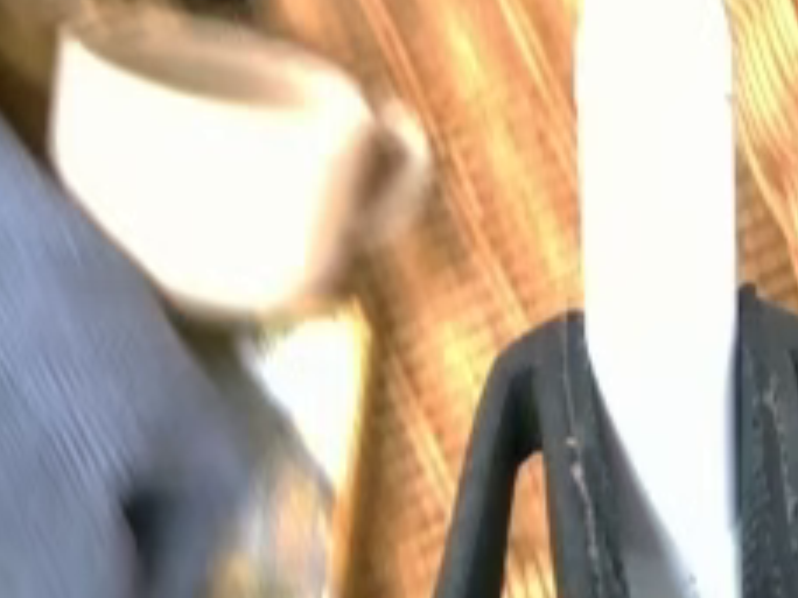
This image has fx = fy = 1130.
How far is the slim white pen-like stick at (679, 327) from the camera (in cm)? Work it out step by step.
Physical size: about 1.5 cm
Edge pixels: (585, 330), (736, 326)
Size in pixels = sqrt((736 - 585)^2 + (330 - 326)^2) = 151 px
Depth = focal length * physical size / size in pixels = 1130 * 1.5 / 151 = 11.2 cm
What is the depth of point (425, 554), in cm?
23.5
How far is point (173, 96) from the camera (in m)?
0.203
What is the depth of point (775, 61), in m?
0.222
